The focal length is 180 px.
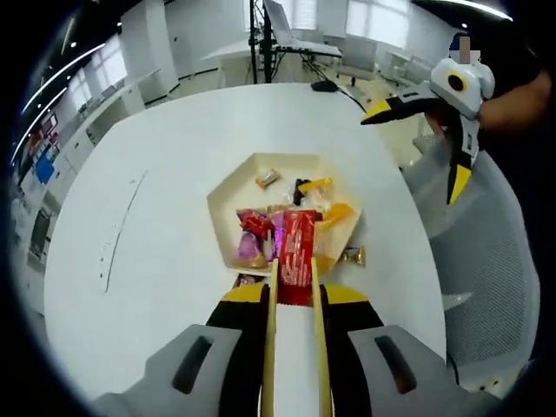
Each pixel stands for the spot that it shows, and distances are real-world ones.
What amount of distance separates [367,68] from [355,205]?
9.009ft

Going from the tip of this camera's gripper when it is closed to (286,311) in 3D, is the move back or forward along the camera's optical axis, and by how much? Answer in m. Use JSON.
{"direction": "forward", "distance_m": 0.073}

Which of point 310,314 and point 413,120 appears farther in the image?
point 413,120

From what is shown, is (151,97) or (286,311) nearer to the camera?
(286,311)

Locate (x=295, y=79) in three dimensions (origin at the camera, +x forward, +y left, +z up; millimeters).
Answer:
(2185, -56, 1812)

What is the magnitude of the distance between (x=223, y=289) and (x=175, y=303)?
8.2 centimetres

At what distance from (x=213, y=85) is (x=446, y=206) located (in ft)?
12.214

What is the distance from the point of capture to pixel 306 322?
19.0 centimetres

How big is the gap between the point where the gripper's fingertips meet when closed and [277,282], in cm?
1.0

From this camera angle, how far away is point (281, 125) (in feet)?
1.338

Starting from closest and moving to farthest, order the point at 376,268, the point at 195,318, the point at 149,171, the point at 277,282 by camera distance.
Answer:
the point at 277,282 < the point at 195,318 < the point at 376,268 < the point at 149,171

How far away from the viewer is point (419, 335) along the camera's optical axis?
0.531ft

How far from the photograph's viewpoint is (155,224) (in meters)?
0.259

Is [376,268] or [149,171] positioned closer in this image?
[376,268]

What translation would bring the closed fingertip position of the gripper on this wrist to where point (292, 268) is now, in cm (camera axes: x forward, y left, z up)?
(1.4, -0.3, 0.1)

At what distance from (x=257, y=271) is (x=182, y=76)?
17.467ft

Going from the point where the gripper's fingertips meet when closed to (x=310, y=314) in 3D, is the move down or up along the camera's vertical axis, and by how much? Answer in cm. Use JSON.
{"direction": "down", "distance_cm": 8.2}

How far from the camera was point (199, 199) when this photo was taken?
289mm

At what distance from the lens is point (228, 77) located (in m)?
1.705

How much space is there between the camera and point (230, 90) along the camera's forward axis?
56.2 cm

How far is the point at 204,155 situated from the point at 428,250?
464 millimetres

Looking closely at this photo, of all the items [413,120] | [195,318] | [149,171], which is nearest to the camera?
[195,318]

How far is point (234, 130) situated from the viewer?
399mm

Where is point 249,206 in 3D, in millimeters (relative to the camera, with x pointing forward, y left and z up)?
(276, 64, -1)

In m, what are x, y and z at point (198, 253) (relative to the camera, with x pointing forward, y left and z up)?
(0.236, 0.136, -0.069)

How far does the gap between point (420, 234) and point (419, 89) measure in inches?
9.10

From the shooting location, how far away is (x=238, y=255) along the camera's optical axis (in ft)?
0.704
